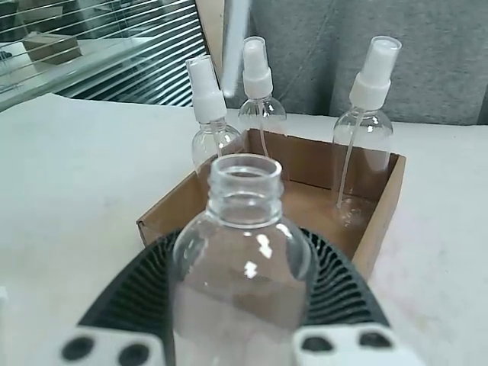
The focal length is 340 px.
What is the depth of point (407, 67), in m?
0.394
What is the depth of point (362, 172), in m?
0.267
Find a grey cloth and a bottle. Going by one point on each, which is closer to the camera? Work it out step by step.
Grey cloth: at (456, 27), depth ≈ 35.7 cm
Bottle: at (245, 266), depth ≈ 9.8 cm
Depths: 9.8 < 35.7
Closer: bottle
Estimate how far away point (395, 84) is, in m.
0.410
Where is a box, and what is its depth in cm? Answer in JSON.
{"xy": [307, 197], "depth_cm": 33.7}
